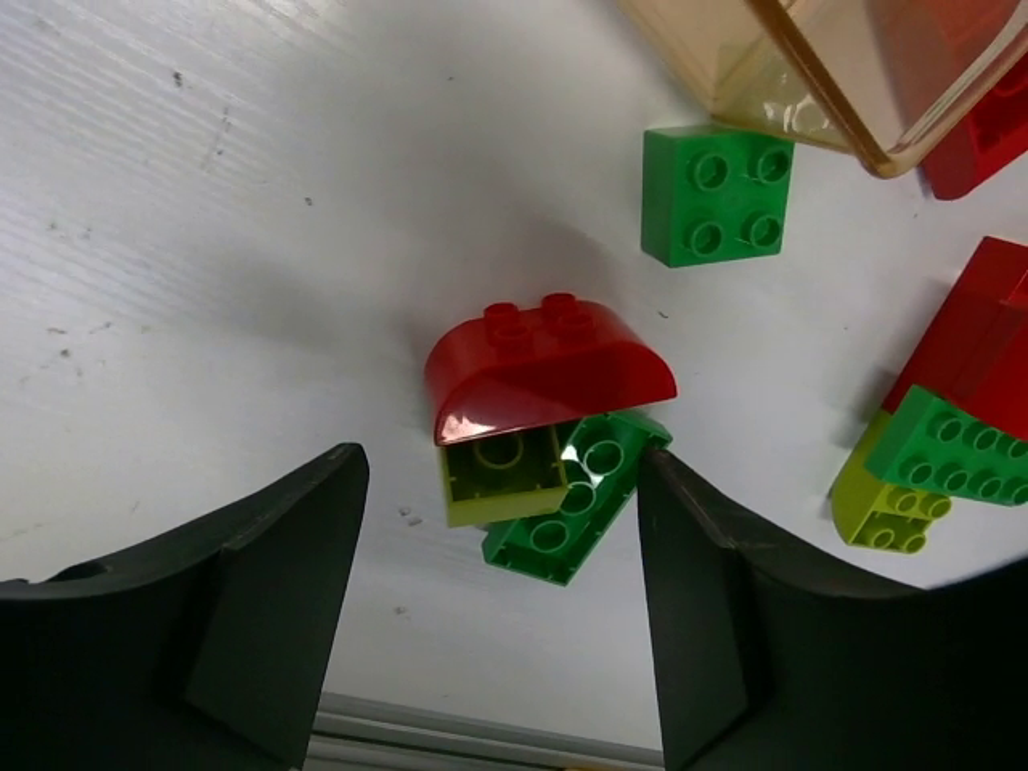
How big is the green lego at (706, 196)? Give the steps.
Physical span ~ 3.5 cm
Edge pixels: (642, 195), (785, 199)
Span in the image = sqrt((785 - 642)**2 + (199 - 195)**2) = 143 px
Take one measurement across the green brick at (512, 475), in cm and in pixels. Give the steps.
Physical span ~ 3.1 cm
Edge pixels: (445, 487), (562, 467)
Span in the image = sqrt((562 - 445)**2 + (487 - 467)**2) = 119 px
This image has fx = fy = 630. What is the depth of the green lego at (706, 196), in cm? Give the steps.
Distance = focal length * physical span / span in the image = 630 * 3.5 / 143 = 15.4 cm
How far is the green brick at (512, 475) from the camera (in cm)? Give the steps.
Distance = focal length * physical span / span in the image = 630 * 3.1 / 119 = 16.4 cm
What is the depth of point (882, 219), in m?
0.188
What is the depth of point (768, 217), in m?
0.155
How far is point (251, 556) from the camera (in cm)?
9.2
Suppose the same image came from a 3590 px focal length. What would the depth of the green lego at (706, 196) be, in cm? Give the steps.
Distance = focal length * physical span / span in the image = 3590 * 3.5 / 143 = 87.9 cm
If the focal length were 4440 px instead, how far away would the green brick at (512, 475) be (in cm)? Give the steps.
Distance = focal length * physical span / span in the image = 4440 * 3.1 / 119 = 115.7 cm
